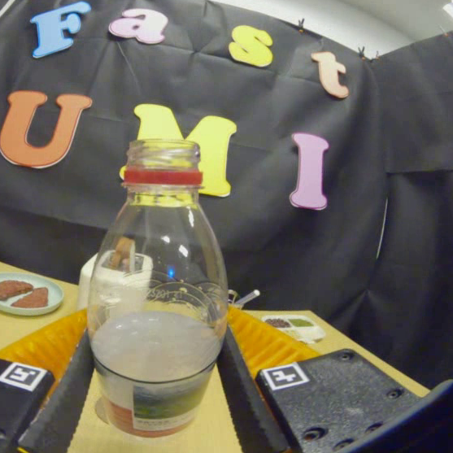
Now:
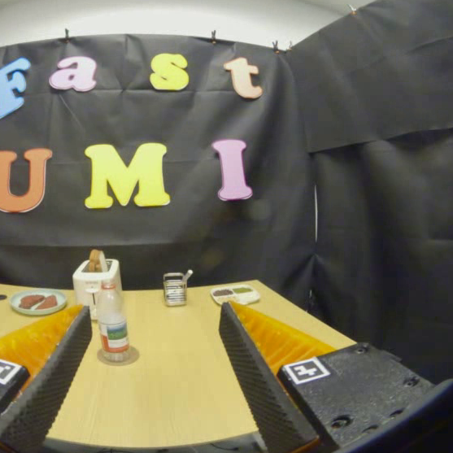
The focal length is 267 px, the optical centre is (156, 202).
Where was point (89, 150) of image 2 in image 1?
[139, 109]
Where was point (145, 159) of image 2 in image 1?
[209, 135]
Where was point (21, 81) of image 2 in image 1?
[75, 23]
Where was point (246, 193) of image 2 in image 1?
[321, 202]
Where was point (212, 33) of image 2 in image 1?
[300, 22]
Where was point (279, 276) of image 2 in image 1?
[327, 308]
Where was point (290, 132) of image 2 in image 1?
[371, 143]
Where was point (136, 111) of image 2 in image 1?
[206, 78]
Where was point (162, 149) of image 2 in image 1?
[231, 127]
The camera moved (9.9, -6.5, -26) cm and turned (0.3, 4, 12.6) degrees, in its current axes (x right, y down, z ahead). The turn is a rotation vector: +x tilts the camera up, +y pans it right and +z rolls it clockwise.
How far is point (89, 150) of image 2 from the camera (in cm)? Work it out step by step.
Match in image 1: (139, 109)
Lens distortion: too large to triangulate
Estimated depth ≈ 104.9 cm
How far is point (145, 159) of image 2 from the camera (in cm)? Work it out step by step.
Match in image 1: (209, 135)
Lens distortion: too large to triangulate
Estimated depth ≈ 106.7 cm
